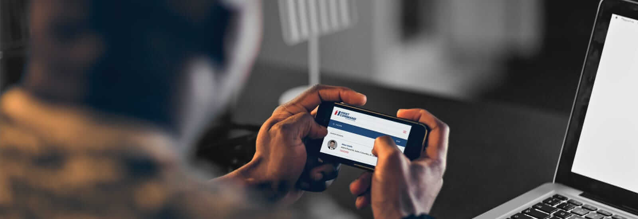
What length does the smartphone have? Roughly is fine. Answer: Roughly 5 inches
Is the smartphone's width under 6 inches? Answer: Yes
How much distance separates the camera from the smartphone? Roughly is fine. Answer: Roughly 39 inches
